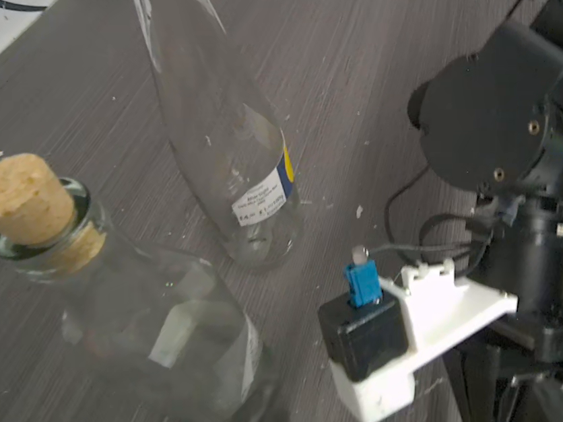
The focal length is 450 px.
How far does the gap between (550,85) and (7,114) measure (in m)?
0.604

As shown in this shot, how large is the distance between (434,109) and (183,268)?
0.130m

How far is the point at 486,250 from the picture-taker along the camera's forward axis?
0.748ft

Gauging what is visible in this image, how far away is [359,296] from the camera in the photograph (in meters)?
0.205

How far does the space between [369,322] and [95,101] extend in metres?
0.489

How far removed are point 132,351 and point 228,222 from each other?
153 millimetres

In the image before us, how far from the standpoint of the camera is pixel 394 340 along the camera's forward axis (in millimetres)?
203

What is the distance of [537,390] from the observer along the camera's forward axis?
86 mm

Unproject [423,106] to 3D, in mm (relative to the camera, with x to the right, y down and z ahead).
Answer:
(61, -42, 185)

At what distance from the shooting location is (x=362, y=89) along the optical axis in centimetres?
52.5

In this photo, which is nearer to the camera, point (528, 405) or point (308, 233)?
point (528, 405)

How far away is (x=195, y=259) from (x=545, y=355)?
166mm

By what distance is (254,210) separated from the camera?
1.147 ft

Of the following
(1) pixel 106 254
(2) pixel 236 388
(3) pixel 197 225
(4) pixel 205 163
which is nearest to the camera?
(1) pixel 106 254

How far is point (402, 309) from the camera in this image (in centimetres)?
20.4

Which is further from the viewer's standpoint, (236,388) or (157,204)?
(157,204)

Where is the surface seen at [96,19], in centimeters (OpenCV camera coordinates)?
(-24.1, -24.7, 67.4)

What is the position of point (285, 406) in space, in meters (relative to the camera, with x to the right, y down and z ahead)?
(0.009, 0.138, 0.374)

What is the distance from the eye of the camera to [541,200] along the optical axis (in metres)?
0.213

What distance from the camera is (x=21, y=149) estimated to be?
22.31 inches

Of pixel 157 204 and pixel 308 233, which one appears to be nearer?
pixel 308 233

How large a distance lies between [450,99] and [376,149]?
304 mm

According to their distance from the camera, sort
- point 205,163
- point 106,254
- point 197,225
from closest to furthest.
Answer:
point 106,254 → point 205,163 → point 197,225
